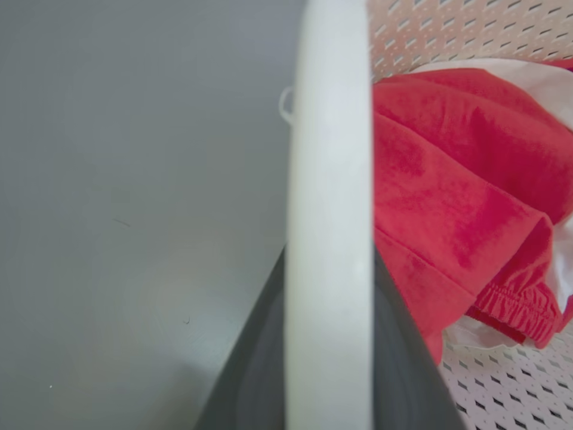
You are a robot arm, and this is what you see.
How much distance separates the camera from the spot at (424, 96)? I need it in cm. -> 12.5
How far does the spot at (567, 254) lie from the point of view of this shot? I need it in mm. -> 143
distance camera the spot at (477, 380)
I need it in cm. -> 16.6
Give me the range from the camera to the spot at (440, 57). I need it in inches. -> 5.9
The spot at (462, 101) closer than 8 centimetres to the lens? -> No
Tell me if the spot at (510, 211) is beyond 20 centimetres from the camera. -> No
